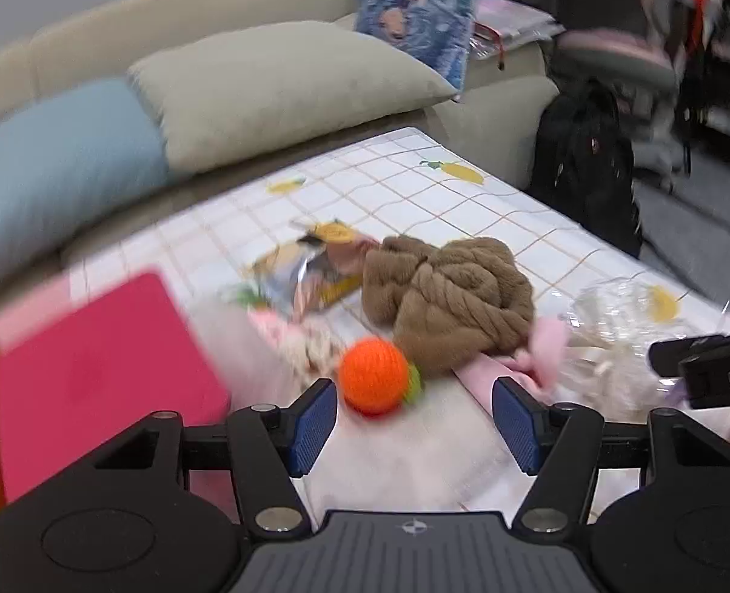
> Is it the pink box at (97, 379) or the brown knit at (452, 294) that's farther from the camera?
brown knit
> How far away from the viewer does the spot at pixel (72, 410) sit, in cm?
16.6
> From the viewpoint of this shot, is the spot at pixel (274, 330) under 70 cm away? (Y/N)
Y
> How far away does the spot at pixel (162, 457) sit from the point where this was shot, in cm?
7.9
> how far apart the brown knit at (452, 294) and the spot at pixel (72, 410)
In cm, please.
23.3
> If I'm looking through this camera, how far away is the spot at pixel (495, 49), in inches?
30.3
